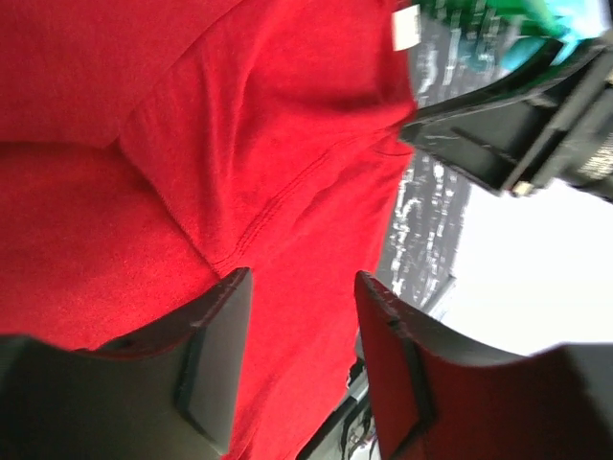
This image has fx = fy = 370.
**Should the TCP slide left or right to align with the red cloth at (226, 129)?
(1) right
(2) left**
2

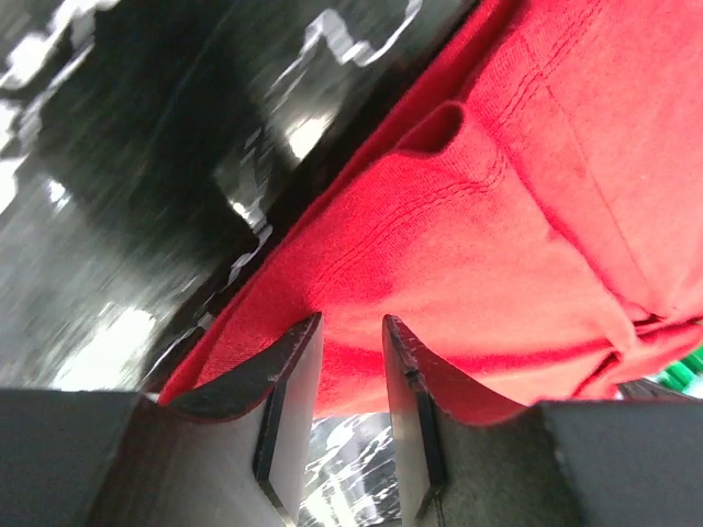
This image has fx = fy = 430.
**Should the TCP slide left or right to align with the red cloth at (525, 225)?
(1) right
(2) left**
1

